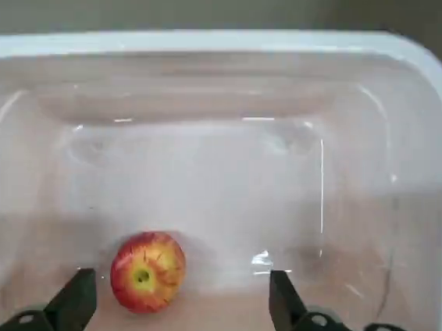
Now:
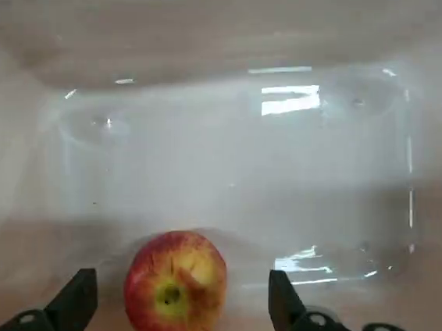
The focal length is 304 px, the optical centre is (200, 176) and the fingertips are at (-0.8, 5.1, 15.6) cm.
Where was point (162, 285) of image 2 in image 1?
[137, 269]
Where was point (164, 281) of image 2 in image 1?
[139, 266]
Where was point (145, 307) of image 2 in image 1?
[125, 284]
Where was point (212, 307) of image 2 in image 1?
[171, 285]
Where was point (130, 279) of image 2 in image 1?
[115, 265]
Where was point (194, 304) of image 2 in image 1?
[158, 283]
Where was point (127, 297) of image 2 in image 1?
[112, 277]
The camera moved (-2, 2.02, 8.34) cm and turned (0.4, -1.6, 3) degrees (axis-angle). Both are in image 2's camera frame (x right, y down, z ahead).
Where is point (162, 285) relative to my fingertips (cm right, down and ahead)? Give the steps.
In image 1: (137, 269)
Lens distortion: small
With the camera's turn undone = (137, 269) rotated by (-0.4, 1.6, -3) degrees = (151, 274)
Parallax in x = 151 - 162 = -11 px
Pixels from centre = 151 - 200 = -49 px
Depth = (focal length · move right - pixels from centre · move ahead) / parallax = (304 · (-2) - (-49) · 8.34) / (-11) = (-608 - (-408.66)) / (-11) = -199.34 / (-11) = 18.1 cm
Right of the camera = (x - centre x) · depth / focal length = (162 - 200) · 18.1 / 304 = -2.3 cm
Down from the camera = (y - centre y) · depth / focal length = (285 - 176) · 18.1 / 304 = 6.5 cm
From the fingertips = (right, down, depth) - fingertips = (-2.3, 6.5, 18.1) - (-0.8, 5.1, 15.6) = (-1.5, 1.4, 2.5) cm
If I closed now, would that point be between the fingertips? no
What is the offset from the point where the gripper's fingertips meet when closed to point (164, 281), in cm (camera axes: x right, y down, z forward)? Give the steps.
In image 1: (139, 266)
Lens distortion: small
With the camera's turn undone = (139, 266) rotated by (-0.4, 1.6, -3) degrees = (152, 271)
Parallax in x = 152 - 164 = -12 px
Pixels from centre = 152 - 200 = -48 px
Depth = (focal length · move right - pixels from centre · move ahead) / parallax = (304 · (-2) - (-48) · 8.34) / (-12) = (-608 - (-400.32)) / (-12) = -207.68 / (-12) = 17.3 cm
Right of the camera = (x - centre x) · depth / focal length = (164 - 200) · 17.3 / 304 = -2.0 cm
Down from the camera = (y - centre y) · depth / focal length = (281 - 176) · 17.3 / 304 = 6.0 cm
From the fingertips = (right, down, depth) - fingertips = (-2.0, 6.0, 17.3) - (-0.8, 5.1, 15.6) = (-1.2, 0.9, 1.7) cm
If I closed now, would that point be between the fingertips? no
